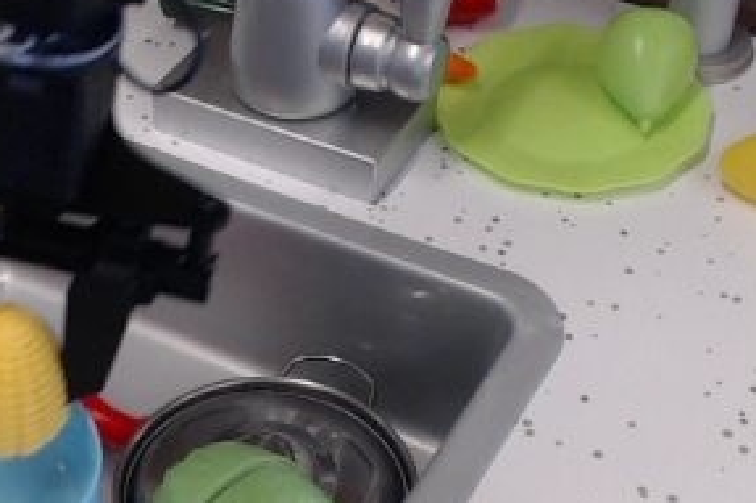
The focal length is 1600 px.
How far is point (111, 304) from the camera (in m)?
0.408
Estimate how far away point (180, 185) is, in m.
0.405
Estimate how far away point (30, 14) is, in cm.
35.7
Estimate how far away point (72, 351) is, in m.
0.423
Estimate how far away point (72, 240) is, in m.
0.411
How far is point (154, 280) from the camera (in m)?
0.414
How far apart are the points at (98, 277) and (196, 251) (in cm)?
2.6
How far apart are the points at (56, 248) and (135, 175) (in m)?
0.028
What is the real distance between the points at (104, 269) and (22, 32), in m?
0.066
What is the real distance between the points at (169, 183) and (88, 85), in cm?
4.2
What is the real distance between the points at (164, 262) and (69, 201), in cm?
3.1
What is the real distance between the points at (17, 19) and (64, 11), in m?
0.014
